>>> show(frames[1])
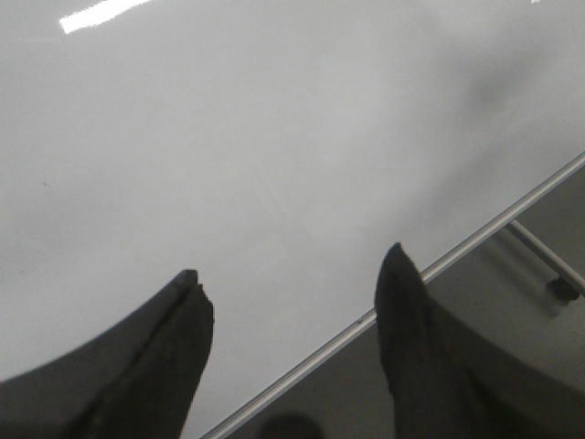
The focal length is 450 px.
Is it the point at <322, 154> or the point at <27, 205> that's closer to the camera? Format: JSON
{"estimate": "point at <27, 205>"}
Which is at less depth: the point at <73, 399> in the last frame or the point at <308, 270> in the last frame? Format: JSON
{"estimate": "point at <73, 399> in the last frame"}
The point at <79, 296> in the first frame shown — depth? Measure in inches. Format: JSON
{"estimate_in": 12.6}
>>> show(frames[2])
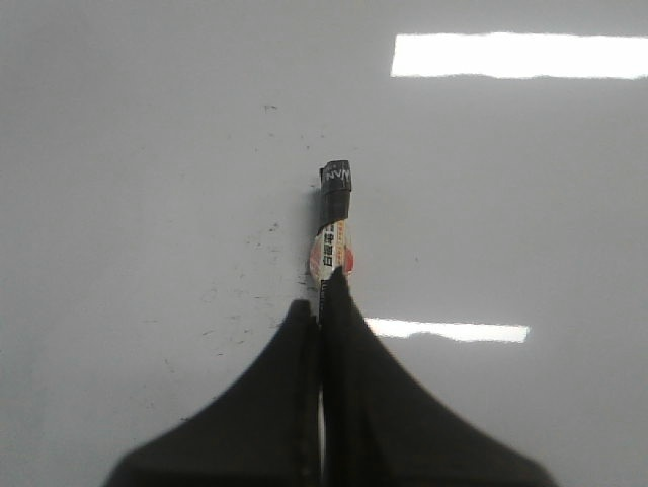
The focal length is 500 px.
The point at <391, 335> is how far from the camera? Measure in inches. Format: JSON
{"estimate_in": 13.1}
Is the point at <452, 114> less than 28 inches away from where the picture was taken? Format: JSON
{"estimate": true}
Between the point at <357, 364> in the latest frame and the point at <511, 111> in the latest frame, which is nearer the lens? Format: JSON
{"estimate": "point at <357, 364> in the latest frame"}
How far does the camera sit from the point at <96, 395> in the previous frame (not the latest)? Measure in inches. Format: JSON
{"estimate_in": 2.7}
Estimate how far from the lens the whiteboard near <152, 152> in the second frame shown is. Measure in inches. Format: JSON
{"estimate_in": 14.4}
